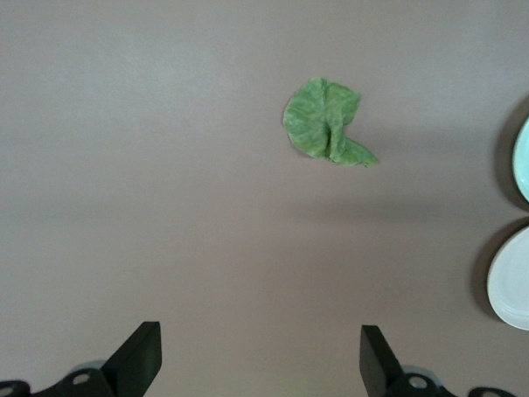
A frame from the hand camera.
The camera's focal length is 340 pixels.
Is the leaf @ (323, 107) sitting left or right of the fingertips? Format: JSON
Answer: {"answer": "right"}
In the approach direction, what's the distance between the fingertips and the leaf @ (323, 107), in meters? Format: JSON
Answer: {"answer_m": 0.319}
